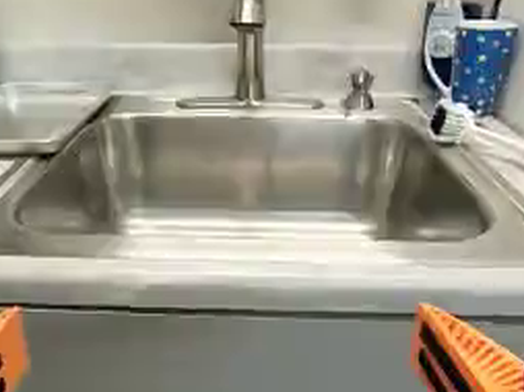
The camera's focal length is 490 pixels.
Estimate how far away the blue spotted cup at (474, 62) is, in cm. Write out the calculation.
Physical size ~ 7.9 cm
Edge pixels: (455, 58), (507, 71)
Size in pixels = sqrt((507 - 455)**2 + (71 - 58)**2) = 54 px
Distance from the camera = focal length * physical size / size in pixels = 490 * 7.9 / 54 = 71.7 cm
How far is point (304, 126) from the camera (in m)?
0.834
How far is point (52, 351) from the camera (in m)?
0.480
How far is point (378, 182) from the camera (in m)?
0.836
